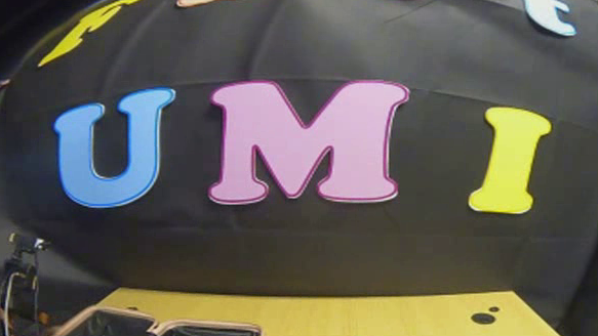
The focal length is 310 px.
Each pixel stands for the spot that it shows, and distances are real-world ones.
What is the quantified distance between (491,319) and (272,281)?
0.517 metres

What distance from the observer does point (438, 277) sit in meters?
0.620

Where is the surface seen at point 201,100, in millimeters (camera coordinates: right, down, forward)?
(-212, -172, 579)

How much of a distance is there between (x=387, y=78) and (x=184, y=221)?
20.45 inches

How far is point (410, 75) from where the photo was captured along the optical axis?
530 mm

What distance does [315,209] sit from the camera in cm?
61.2

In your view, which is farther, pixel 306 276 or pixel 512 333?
pixel 306 276

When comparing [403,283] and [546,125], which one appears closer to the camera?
[546,125]

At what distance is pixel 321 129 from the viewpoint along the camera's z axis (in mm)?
571

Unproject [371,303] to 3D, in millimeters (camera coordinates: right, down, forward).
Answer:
(160, 353, 635)

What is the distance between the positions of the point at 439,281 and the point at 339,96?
524mm

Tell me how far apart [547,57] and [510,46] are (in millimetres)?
96

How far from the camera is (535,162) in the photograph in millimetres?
527

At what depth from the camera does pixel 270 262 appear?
0.659 meters

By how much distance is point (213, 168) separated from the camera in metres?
0.611

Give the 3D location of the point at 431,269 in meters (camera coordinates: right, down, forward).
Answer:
(0.298, 0.259, 0.618)

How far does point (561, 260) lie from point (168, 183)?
99.6 centimetres

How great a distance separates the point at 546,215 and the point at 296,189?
570 mm

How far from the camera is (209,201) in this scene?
63.1 centimetres

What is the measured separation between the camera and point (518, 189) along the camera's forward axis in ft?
1.788
